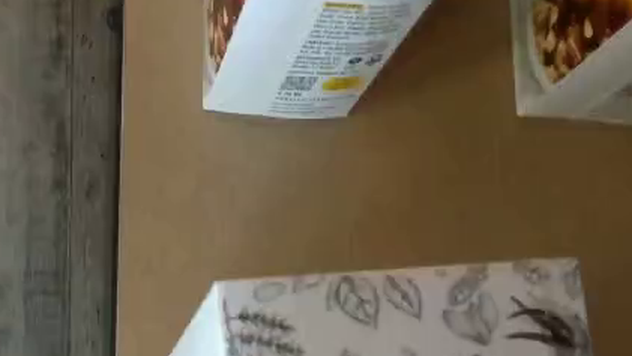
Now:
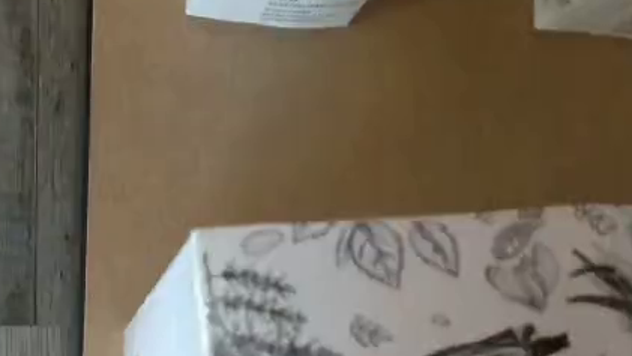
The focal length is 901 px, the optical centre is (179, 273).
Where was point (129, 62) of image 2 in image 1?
[154, 152]
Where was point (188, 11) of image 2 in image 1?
[205, 106]
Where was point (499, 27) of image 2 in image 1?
[483, 116]
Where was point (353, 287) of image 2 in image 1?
[339, 327]
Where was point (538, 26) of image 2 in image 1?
[520, 112]
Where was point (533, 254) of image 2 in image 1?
[479, 301]
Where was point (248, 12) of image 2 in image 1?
[258, 106]
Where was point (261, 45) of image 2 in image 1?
[271, 136]
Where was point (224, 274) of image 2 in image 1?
[239, 316]
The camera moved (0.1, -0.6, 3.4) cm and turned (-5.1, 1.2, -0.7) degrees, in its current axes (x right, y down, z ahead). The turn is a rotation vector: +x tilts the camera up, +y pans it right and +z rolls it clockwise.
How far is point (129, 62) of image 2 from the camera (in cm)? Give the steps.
In image 1: (154, 152)
Lens distortion: small
Corrected for the turn = (154, 152) rotated by (5.1, -1.2, 0.7) degrees = (137, 69)
Disparity in x = 137 − 129 = 8 px, too small to triangulate
Depth by eye ≈ 30.9 cm
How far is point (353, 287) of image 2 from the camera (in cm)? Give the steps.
In image 1: (339, 327)
Lens distortion: small
Corrected for the turn = (339, 327) rotated by (5.1, -1.2, 0.7) degrees = (319, 249)
Disparity in y = 249 − 287 = -38 px
Pixels from centre = 249 − 273 = -24 px
Depth = (focal length × move down − pixels from centre × move ahead) / disparity = (901 × (-0.6) − (-24) × 3.4) / (-38) = (-540.6 − (-81.6)) / (-38) = -459 / (-38) = 12.1 cm
